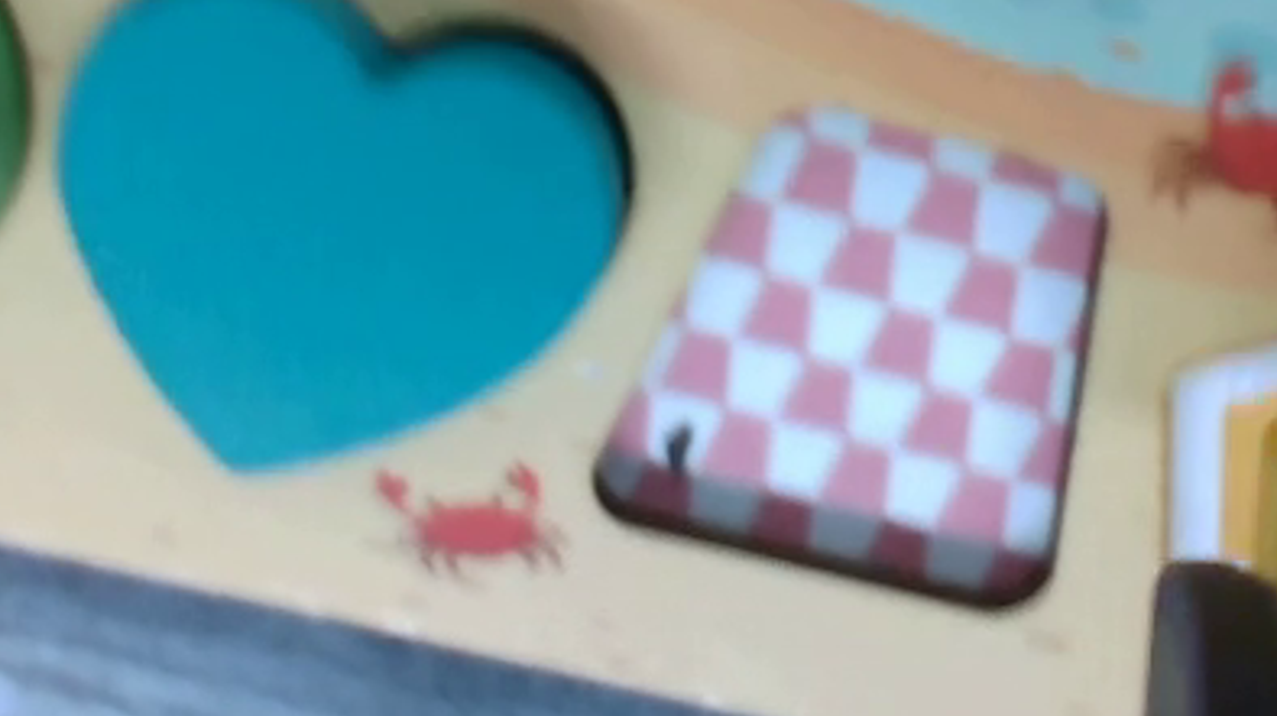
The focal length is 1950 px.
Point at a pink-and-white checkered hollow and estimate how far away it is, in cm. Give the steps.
Location: (850, 403)
Edges: (812, 560), (923, 133)
Size in pixels = sqrt((923 - 812)^2 + (560 - 133)^2) = 441 px
True size: about 2.7 cm
Distance = focal length * true size / size in pixels = 1950 * 2.7 / 441 = 11.9 cm
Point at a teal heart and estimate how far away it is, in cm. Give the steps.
Location: (341, 228)
Edges: (106, 297), (573, 64)
Size in pixels = sqrt((573 - 106)^2 + (297 - 64)^2) = 522 px
True size: about 2.7 cm
Distance = focal length * true size / size in pixels = 1950 * 2.7 / 522 = 10.1 cm
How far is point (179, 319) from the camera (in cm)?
10.3
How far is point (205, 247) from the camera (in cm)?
10.2
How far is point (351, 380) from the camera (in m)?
0.104
